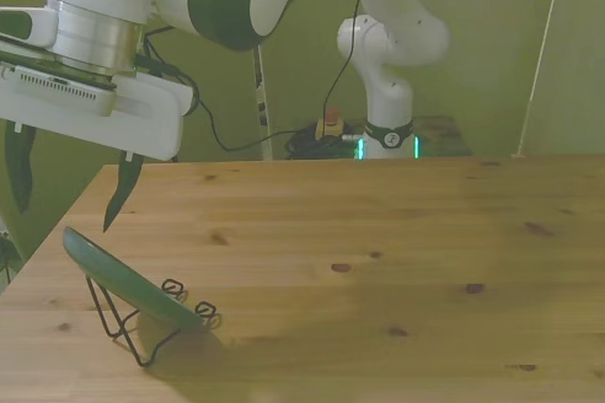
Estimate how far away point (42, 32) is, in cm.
42.4
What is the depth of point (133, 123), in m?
0.48
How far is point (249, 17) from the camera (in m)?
0.45
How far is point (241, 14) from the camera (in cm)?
44.9
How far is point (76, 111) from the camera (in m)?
0.47
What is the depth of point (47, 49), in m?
0.45
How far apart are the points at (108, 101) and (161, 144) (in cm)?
6.4
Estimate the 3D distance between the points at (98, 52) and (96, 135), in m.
0.09
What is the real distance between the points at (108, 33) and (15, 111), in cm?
12.7
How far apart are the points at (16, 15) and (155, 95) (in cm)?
13.2
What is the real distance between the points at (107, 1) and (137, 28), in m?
0.04
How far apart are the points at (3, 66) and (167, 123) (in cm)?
15.7
